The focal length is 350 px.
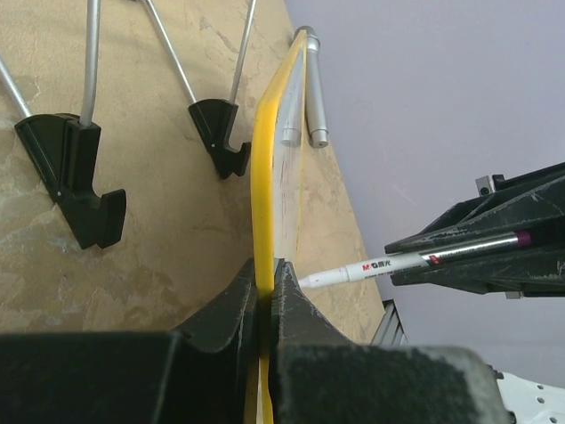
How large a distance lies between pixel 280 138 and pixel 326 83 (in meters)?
0.622

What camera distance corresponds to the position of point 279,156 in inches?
4.32

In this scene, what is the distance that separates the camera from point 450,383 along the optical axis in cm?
3.1

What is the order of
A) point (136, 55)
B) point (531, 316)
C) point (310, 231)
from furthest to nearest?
point (531, 316), point (310, 231), point (136, 55)

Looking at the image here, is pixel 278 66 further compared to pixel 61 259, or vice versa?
pixel 278 66

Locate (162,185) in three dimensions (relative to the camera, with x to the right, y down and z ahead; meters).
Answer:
(-0.088, -0.019, 0.254)

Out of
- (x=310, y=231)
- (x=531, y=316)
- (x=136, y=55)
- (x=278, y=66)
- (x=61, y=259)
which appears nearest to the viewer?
(x=61, y=259)

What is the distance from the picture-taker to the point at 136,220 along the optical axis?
225 mm

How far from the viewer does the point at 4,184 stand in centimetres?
16.6

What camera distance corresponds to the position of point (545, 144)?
0.551 m

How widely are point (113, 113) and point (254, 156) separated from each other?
0.186 meters

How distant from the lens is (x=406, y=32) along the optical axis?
0.615 meters

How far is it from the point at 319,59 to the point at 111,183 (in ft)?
1.881

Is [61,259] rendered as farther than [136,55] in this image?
No

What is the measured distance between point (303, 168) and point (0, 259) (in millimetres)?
395

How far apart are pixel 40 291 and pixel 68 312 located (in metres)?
0.017

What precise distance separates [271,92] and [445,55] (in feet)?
2.007

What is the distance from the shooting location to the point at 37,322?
0.160 metres

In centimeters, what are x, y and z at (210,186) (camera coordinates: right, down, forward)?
(-6.3, -2.2, 30.3)

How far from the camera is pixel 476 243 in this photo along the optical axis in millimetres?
176

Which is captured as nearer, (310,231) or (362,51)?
(310,231)

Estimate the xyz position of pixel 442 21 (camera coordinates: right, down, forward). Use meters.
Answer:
(0.276, -0.328, 0.590)

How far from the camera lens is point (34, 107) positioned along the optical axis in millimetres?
189
